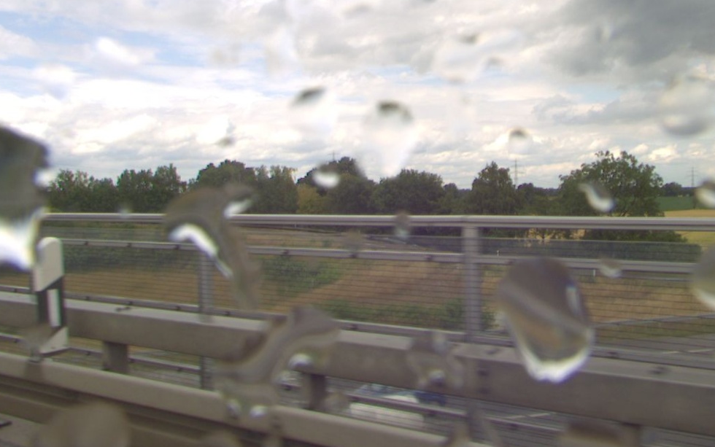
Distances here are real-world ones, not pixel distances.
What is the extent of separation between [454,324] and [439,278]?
3207 cm

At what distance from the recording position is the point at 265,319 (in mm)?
48607

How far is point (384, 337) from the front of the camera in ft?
142

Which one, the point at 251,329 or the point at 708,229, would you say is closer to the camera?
the point at 708,229

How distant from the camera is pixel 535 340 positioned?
4350 cm

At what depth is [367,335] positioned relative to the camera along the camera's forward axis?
1773 inches

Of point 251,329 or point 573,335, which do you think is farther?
point 251,329

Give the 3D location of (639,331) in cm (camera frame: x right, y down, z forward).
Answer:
(1809, 667, 4509)

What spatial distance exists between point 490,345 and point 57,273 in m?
40.0

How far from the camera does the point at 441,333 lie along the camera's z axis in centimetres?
4375

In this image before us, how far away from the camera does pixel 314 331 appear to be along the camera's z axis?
4425 cm

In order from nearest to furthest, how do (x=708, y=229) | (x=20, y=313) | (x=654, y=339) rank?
(x=708, y=229)
(x=20, y=313)
(x=654, y=339)

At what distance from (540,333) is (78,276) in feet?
147

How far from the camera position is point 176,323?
53884mm

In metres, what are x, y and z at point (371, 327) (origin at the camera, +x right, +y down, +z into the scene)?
(1.04, 6.70, 48.70)

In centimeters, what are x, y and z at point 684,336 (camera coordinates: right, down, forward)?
(1995, 663, 4272)

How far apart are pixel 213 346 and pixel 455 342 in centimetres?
1437

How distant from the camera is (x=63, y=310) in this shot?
371 centimetres

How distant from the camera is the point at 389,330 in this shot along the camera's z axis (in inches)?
1785

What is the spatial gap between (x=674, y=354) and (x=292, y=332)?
23.4 metres

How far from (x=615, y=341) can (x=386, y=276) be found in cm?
3808

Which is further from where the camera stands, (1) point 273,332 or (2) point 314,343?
(1) point 273,332

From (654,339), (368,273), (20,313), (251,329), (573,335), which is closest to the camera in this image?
(20,313)
